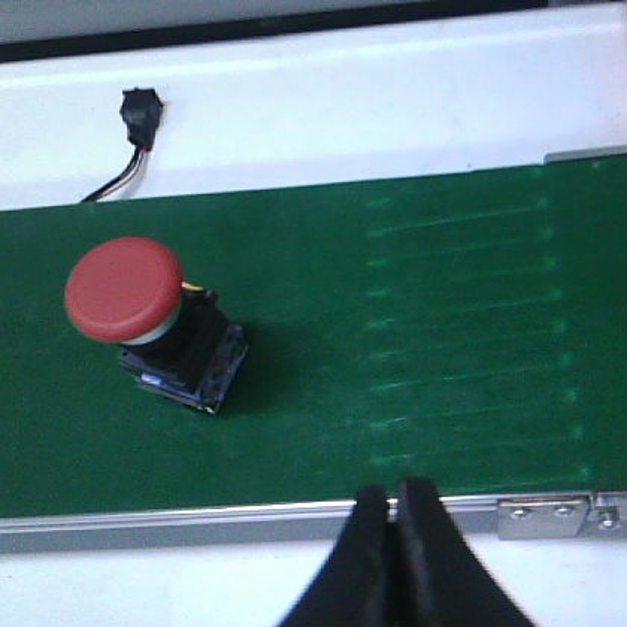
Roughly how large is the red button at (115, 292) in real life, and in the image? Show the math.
True size ≈ 3.7 cm
Opposite edges: (68, 316), (178, 261)
Size in the image = sqrt((178 - 68)^2 + (316 - 261)^2) = 123 px
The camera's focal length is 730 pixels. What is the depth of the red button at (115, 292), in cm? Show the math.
Distance = focal length * true size / size in the image = 730 * 3.7 / 123 = 22.0 cm
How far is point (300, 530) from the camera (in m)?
0.304
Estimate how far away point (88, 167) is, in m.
0.446
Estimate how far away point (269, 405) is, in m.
0.293
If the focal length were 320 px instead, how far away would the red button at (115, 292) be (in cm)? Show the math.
Distance = focal length * true size / size in the image = 320 * 3.7 / 123 = 9.6 cm
